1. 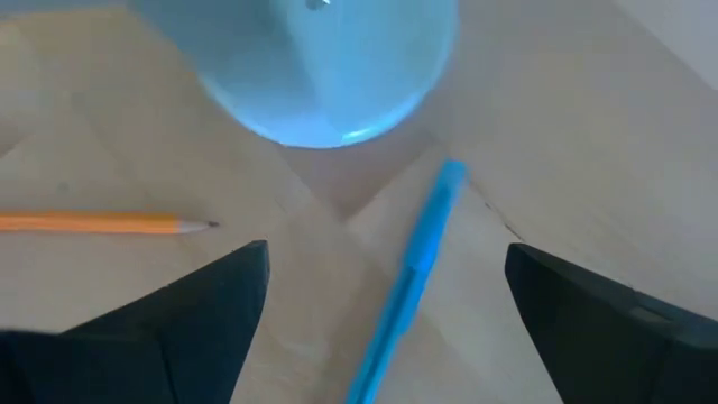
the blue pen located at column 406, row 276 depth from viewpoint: 13.8 centimeters
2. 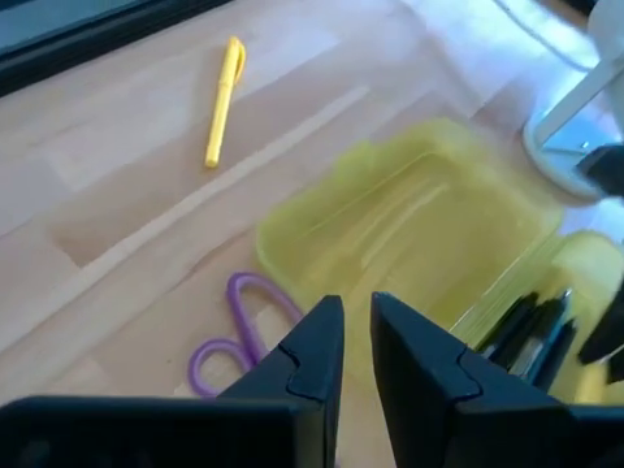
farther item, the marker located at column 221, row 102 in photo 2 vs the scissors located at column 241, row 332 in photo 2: The marker
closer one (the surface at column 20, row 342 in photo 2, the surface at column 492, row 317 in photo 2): The surface at column 20, row 342 in photo 2
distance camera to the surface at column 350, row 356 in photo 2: 26.5 centimeters
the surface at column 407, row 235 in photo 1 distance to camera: 14.0 centimeters
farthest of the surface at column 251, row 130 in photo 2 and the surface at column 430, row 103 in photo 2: The surface at column 430, row 103 in photo 2
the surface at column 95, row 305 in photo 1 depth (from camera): 14.5 centimeters
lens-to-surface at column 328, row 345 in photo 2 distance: 7.5 centimeters
